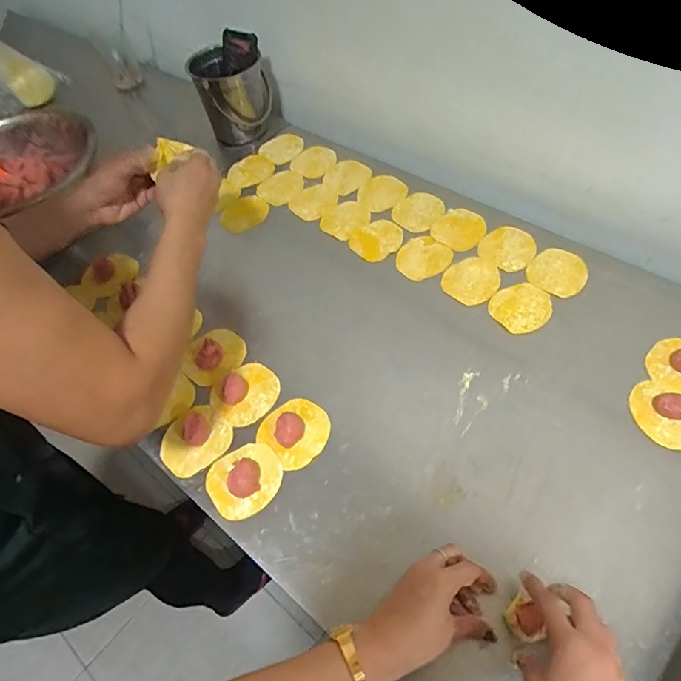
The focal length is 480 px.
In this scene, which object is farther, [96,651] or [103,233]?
[96,651]

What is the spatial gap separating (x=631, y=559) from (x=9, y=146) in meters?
0.992

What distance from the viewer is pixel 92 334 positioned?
0.379 metres

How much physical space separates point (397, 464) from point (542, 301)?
11.76 inches

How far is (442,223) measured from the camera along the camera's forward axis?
0.739 meters

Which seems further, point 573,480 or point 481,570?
point 573,480

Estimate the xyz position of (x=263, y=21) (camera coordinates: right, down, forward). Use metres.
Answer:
(-0.135, -0.556, 0.836)

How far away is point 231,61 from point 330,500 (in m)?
0.755

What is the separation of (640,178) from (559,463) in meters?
0.401

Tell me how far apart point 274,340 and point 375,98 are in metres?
0.522

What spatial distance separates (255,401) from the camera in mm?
599

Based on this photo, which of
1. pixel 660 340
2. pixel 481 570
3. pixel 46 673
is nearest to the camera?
pixel 481 570

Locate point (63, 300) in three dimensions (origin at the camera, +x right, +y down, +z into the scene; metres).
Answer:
(-0.205, -0.029, 0.354)

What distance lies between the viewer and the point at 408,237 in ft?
2.390

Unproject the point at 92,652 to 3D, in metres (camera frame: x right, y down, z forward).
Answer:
(-0.579, 0.730, 1.121)

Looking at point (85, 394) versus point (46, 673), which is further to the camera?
point (46, 673)

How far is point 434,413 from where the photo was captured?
1.856ft

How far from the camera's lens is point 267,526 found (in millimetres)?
519

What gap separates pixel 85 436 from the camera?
40.6cm

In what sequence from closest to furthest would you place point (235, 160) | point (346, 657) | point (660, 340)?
point (346, 657)
point (660, 340)
point (235, 160)

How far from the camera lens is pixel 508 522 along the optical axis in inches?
19.42

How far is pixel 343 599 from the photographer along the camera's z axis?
1.540ft
